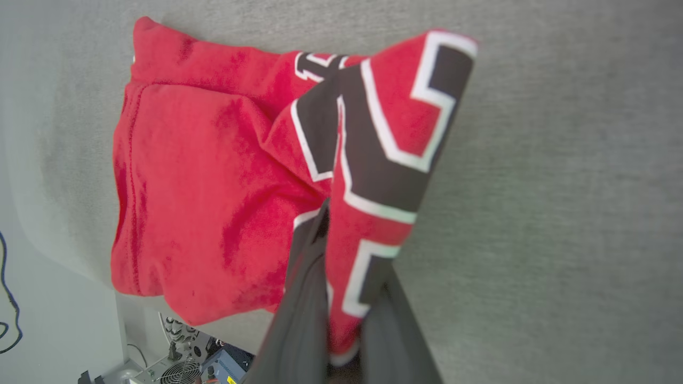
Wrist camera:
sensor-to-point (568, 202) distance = 10.0 cm
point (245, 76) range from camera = 13.4 cm
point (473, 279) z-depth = 11.9 cm
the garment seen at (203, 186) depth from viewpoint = 12.8 cm
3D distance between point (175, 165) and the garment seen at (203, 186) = 2.5 cm
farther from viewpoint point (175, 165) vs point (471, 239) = point (175, 165)
